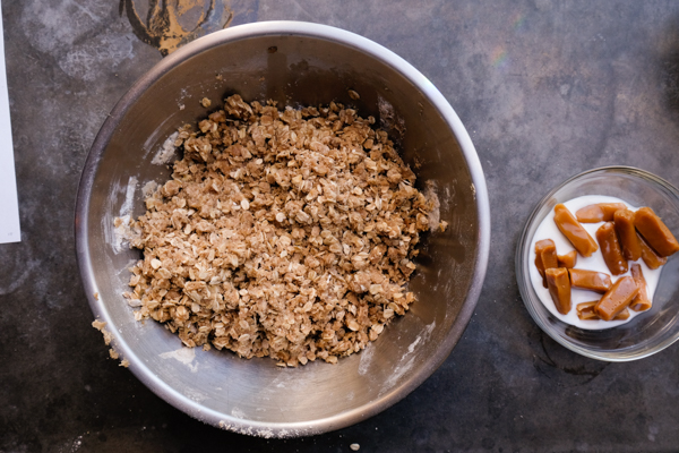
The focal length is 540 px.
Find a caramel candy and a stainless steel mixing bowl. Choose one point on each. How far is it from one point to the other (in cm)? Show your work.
Caramel candy: at (598, 212), depth ≈ 32.6 cm
Stainless steel mixing bowl: at (286, 83), depth ≈ 32.2 cm
Offset across the image ≈ 20.4 cm
Depth offset = 32.6 - 32.2 = 0.4 cm
Straight-line distance = √(offset across the image² + depth offset²) = √(20.4² + 0.4²) = 20.4 cm
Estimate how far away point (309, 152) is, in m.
0.302
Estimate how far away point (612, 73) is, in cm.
35.0
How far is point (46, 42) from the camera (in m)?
0.342
